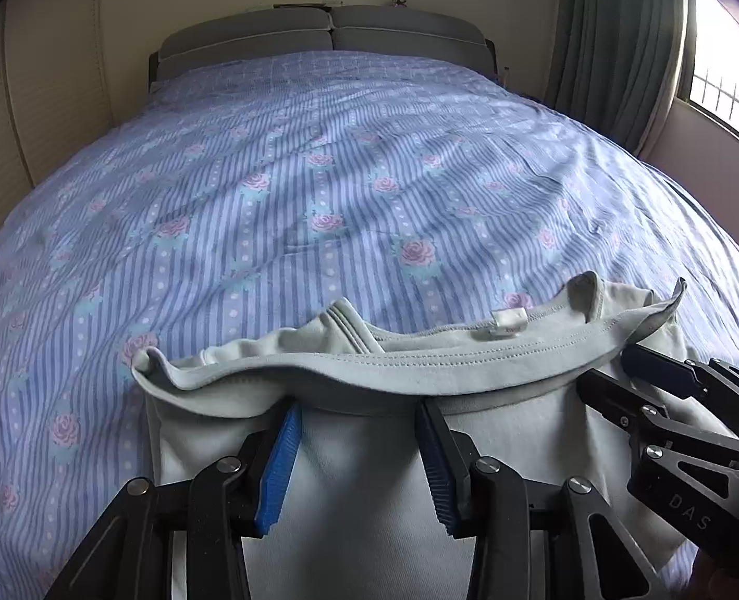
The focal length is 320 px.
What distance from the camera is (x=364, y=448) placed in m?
0.11

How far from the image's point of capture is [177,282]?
16.3 cm

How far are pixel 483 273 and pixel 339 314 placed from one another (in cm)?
9.4

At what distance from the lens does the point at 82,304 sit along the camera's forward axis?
13.4 cm

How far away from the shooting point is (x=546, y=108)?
1.04m

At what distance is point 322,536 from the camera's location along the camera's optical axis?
86 mm

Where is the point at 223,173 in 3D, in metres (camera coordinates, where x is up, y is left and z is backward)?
(0.122, 0.136, -0.264)

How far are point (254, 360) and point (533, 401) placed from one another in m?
0.12

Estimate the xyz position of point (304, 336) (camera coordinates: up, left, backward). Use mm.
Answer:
(-15, 28, -134)

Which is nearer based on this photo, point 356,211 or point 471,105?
point 356,211

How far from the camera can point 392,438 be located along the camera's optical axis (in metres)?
0.11

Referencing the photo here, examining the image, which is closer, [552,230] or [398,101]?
[552,230]

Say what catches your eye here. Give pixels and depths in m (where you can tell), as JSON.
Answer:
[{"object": "pale grey-green shirt", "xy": [372, 470], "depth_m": 0.104}, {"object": "grey-green curtain", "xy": [617, 48]}, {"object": "bright window", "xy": [731, 100]}, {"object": "grey headboard", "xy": [320, 33]}]

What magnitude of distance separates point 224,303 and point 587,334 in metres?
0.19

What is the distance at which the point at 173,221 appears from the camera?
18.0 centimetres

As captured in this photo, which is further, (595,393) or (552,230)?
(552,230)

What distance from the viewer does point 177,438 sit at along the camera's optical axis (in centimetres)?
9.7

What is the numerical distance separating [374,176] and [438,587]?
0.26 metres
